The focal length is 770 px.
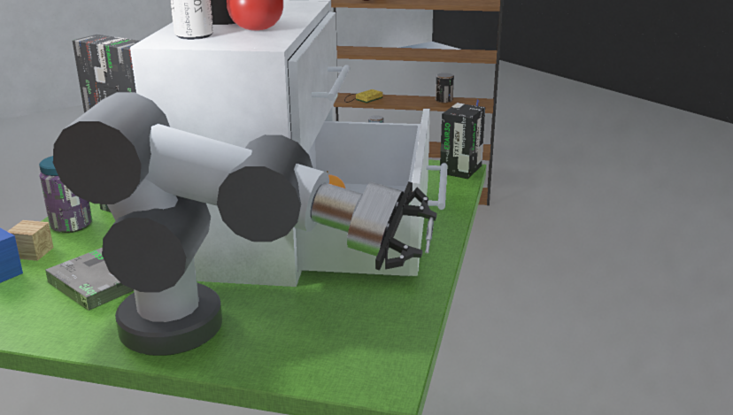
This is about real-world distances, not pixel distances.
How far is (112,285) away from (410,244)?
429mm

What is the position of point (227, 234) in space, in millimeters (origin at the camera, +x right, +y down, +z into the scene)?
(-201, 38, 1112)

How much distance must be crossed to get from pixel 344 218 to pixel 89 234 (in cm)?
55.8

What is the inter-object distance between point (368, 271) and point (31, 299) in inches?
19.21

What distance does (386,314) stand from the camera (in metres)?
1.067

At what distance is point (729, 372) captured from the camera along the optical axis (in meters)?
2.237

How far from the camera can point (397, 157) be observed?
1.407 m

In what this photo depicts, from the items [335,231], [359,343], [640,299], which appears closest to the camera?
[359,343]

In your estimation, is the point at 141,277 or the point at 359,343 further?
the point at 359,343

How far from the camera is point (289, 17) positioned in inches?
47.05

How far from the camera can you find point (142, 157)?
884 millimetres

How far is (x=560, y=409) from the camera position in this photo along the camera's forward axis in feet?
6.875

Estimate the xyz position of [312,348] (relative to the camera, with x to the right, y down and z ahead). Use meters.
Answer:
(-0.070, 0.182, 0.996)

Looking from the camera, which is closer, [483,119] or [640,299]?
[483,119]

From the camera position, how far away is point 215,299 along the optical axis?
1.038 metres

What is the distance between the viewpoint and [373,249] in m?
0.934

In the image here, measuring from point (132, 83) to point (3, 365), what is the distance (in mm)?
468

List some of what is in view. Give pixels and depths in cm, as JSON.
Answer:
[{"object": "cube", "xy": [32, 239], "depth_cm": 119.6}, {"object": "box", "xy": [462, 140], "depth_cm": 147.5}, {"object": "jar", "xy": [62, 202], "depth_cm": 126.9}]
